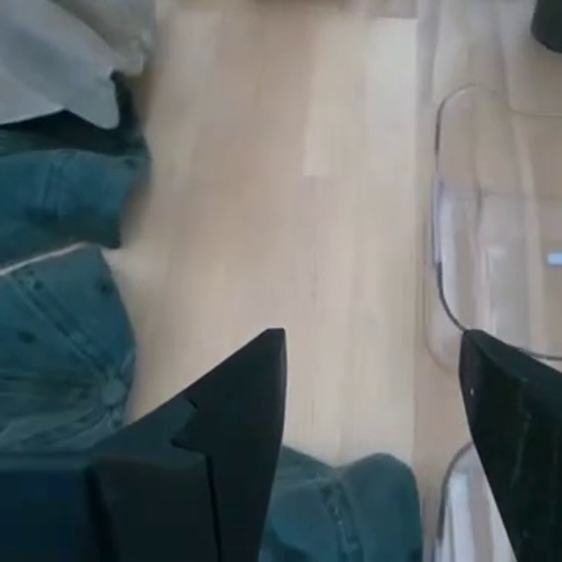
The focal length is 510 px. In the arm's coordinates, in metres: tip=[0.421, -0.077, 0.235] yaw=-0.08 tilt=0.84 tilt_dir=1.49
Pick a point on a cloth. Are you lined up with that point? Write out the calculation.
Cloth: at (344, 509)
Spot straight below the gripper: (342, 476)
Gap right in the picture ≈ 0.000 m
Gap up in the picture ≈ -0.017 m
Picture right, in the arm's axes = (cos(yaw), sin(yaw)) = (cos(-0.08), sin(-0.08)) = (0.997, -0.080)
Picture up, in the arm's axes = (-sin(yaw), cos(yaw)) = (0.080, 0.997)
Move = gap right × picture right + gap up × picture up = 0.000 × (0.997, -0.080) + (-0.017) × (0.080, 0.997) = (-0.001, -0.017) m
Goal = tip + move = (0.421, -0.077) + (-0.001, -0.017) = (0.420, -0.094) m
Distance to move = √((-0.001)² + (-0.017)²) = 0.017 m
Lined up (within 0.02 m)? 0.017 < 0.02, so yes
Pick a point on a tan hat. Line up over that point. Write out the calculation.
Tan hat: at (7, 69)
Spot straight below the gripper: (342, 476)
Gap right in the picture ≈ -0.247 m
Gap up in the picture ≈ 0.283 m
Picture right, in the arm's axes = (cos(yaw), sin(yaw)) = (cos(-0.08), sin(-0.08)) = (0.997, -0.080)
Picture up, in the arm's axes = (-sin(yaw), cos(yaw)) = (0.080, 0.997)
Move = gap right × picture right + gap up × picture up = -0.247 × (0.997, -0.080) + 0.283 × (0.080, 0.997) = (-0.224, 0.302) m
Goal = tip + move = (0.421, -0.077) + (-0.224, 0.302) = (0.197, 0.225) m
Distance to move = √((-0.224)² + 0.302²) = 0.376 m
Lined up already (within 0.02 m)? 0.376 ≥ 0.02, so no
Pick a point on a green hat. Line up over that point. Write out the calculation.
Green hat: at (3, 192)
Spot straight below the gripper: (342, 476)
Gap right in the picture ≈ -0.248 m
Gap up in the picture ≈ 0.198 m
Picture right, in the arm's axes = (cos(yaw), sin(yaw)) = (cos(-0.08), sin(-0.08)) = (0.997, -0.080)
Picture up, in the arm's axes = (-sin(yaw), cos(yaw)) = (0.080, 0.997)
Move = gap right × picture right + gap up × picture up = -0.248 × (0.997, -0.080) + 0.198 × (0.080, 0.997) = (-0.231, 0.217) m
Goal = tip + move = (0.421, -0.077) + (-0.231, 0.217) = (0.190, 0.140) m
Distance to move = √((-0.231)² + 0.217²) = 0.317 m
Lined up already (within 0.02 m)? 0.317 ≥ 0.02, so no
